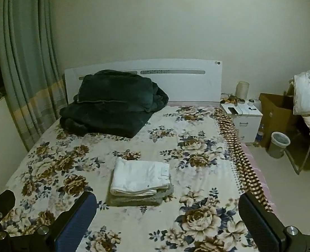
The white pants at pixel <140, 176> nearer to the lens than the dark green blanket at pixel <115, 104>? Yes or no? Yes.
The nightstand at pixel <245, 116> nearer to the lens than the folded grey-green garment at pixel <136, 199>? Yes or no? No.
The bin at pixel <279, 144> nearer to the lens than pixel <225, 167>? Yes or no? No.
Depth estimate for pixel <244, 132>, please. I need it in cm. 176.3 cm.
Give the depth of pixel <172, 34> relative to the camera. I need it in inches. 62.5 in.
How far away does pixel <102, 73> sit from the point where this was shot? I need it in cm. 163.7 cm.
